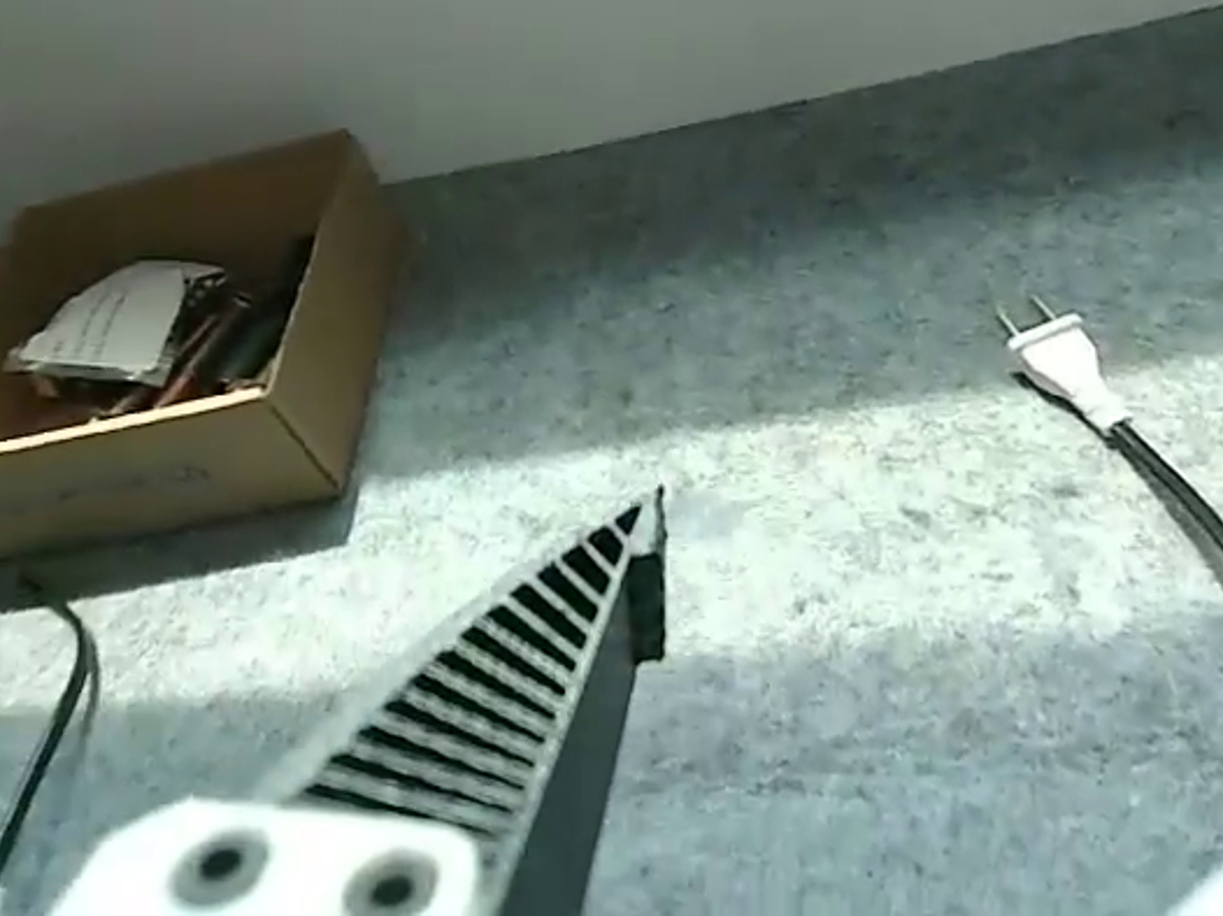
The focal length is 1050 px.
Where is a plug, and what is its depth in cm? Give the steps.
Pixel: (1052, 352)
Edge pixels: (1031, 382), (1096, 346)
Apparent size = sqrt((1096 - 1031)**2 + (382 - 346)**2) = 74 px
Physical size ~ 2.1 cm
Depth = focal length * physical size / apparent size = 1050 * 2.1 / 74 = 29.8 cm
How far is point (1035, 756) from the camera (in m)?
0.24
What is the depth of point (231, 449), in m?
0.32
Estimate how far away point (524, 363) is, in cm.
36.9
